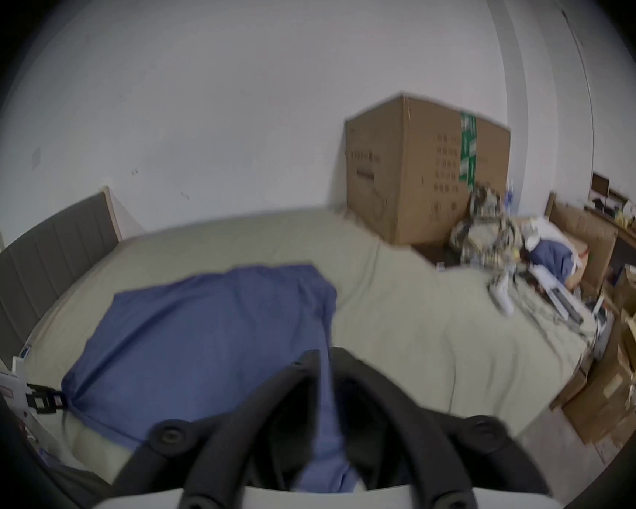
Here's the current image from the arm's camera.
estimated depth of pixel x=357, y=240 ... 724 millimetres
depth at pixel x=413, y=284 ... 478 millimetres
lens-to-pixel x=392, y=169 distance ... 606 millimetres
